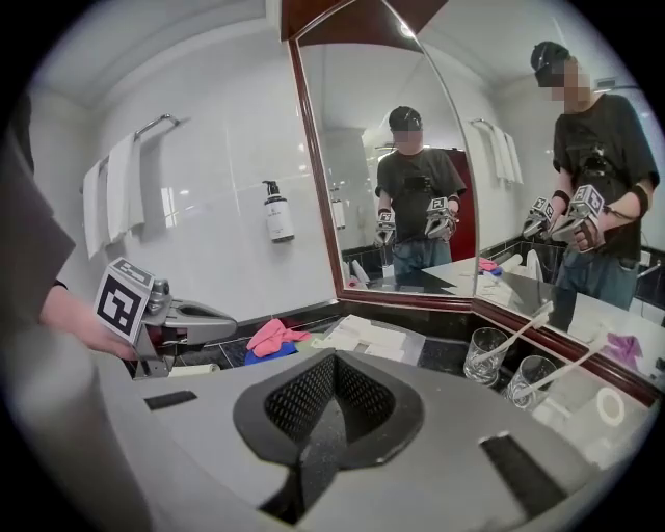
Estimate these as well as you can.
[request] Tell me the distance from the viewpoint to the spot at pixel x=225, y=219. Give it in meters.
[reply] 0.401
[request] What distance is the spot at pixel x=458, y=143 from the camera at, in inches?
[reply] 8.3
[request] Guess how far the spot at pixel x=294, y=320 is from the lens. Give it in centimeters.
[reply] 50.8
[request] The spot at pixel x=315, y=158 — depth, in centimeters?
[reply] 40.4
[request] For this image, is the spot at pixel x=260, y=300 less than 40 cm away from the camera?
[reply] nope
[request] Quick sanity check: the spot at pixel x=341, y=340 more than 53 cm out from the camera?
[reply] nope
